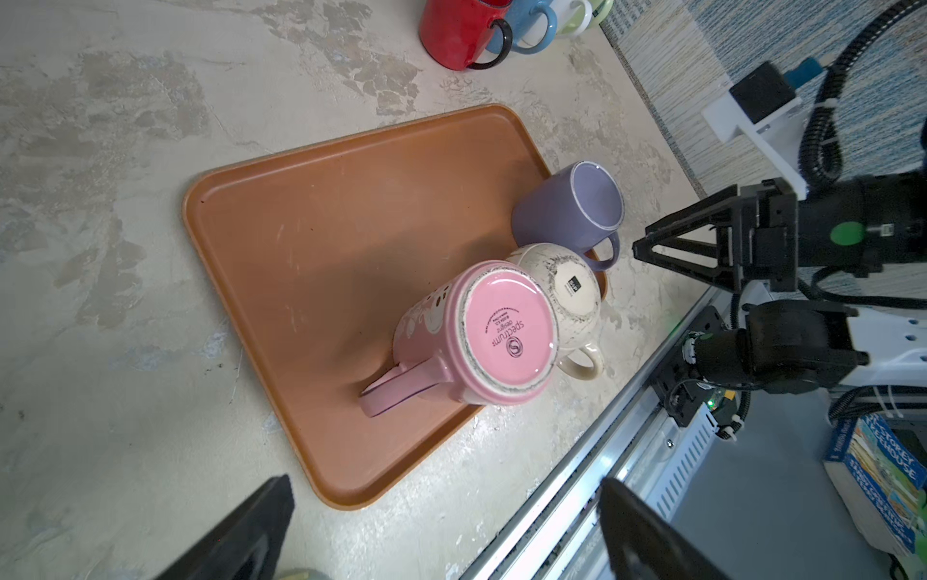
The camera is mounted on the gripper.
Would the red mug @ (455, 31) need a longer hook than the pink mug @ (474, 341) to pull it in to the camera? Yes
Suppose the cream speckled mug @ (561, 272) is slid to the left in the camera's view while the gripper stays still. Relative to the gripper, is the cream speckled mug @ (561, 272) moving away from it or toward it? Toward it
